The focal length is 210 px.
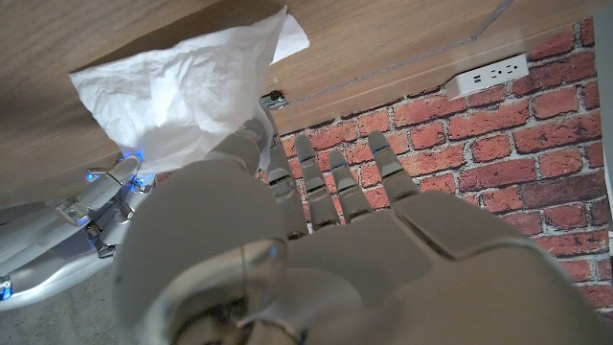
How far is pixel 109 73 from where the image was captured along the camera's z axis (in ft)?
0.601

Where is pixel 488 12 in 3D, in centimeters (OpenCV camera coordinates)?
(23.5, -19.1, 26.9)

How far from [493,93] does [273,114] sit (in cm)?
58.9

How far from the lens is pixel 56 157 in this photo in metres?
0.374

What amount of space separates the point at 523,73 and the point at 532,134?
0.165 metres

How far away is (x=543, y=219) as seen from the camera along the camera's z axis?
56.8cm

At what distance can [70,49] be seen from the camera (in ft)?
0.531

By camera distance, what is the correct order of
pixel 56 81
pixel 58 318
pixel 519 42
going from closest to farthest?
pixel 56 81
pixel 519 42
pixel 58 318

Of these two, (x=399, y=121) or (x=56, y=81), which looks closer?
(x=56, y=81)

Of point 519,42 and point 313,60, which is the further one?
point 519,42

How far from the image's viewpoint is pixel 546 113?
0.545 meters

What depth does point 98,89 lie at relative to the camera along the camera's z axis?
0.190 meters

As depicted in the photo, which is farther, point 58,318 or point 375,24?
point 58,318

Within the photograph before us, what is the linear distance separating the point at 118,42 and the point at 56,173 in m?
0.513

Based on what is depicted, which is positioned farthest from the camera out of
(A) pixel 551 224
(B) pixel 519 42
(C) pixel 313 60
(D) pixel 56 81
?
(A) pixel 551 224

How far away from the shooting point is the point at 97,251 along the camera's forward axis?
22.1 cm

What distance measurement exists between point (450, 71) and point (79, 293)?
52.73 inches

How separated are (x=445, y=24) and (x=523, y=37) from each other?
0.258 metres

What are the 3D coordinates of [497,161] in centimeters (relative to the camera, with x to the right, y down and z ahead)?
(53.1, -4.1, 57.9)

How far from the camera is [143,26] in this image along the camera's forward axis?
0.518 ft

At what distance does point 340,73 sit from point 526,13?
0.262m

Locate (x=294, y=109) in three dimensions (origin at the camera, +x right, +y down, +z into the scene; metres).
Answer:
(-0.016, -0.135, 0.460)

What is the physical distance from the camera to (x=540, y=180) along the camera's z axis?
56.0cm
